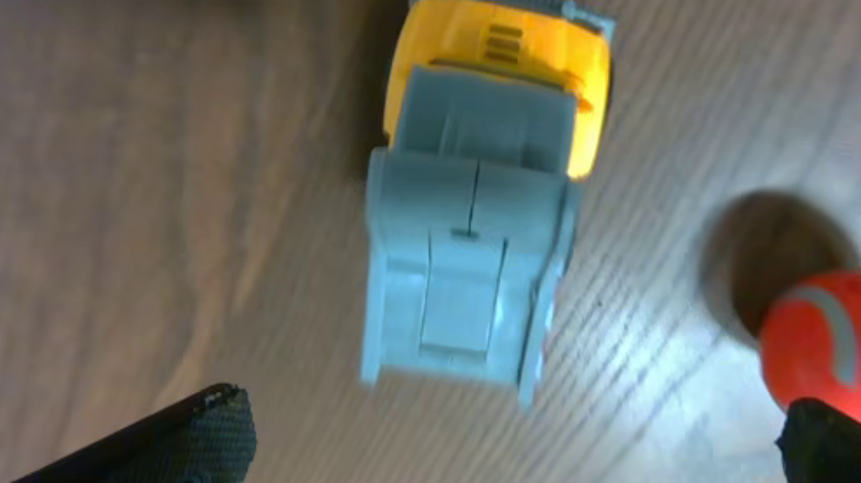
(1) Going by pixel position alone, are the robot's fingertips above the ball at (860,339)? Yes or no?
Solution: no
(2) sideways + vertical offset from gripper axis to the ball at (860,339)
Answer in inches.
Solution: 3.9 in to the right, then 0.9 in down
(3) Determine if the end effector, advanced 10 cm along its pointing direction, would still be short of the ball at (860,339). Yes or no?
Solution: no
